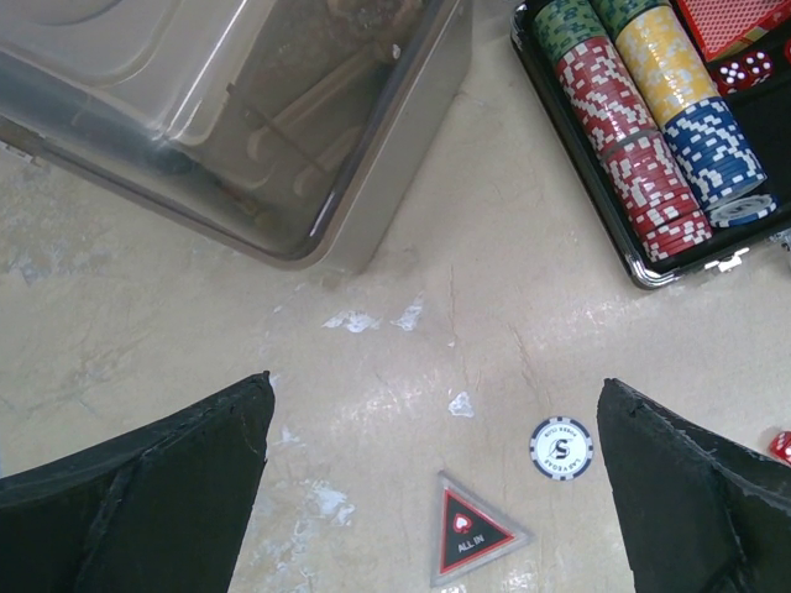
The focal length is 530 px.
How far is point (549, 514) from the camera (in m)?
0.340
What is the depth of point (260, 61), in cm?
18.9
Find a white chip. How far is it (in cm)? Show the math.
Location: (560, 449)
Edge pixels: (538, 425), (584, 471)
Apparent size = √((584 − 538)² + (471 − 425)²) = 65 px
Physical size ≈ 4.1 cm
Depth = focal length × physical size ÷ apparent size = 530 × 4.1 ÷ 65 = 33.4 cm
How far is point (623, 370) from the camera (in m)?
0.346
